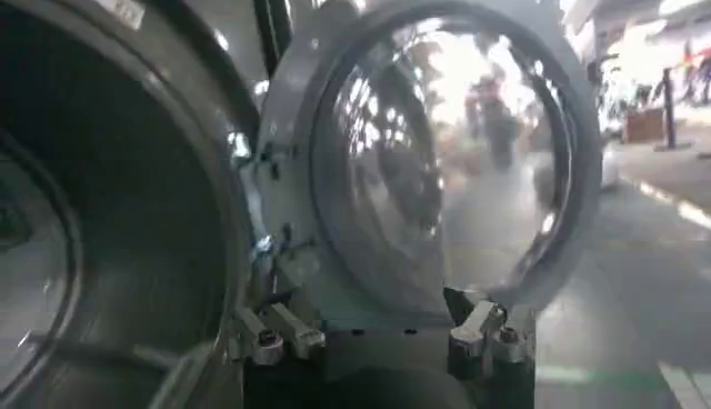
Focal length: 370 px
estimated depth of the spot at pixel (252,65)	18.2 inches
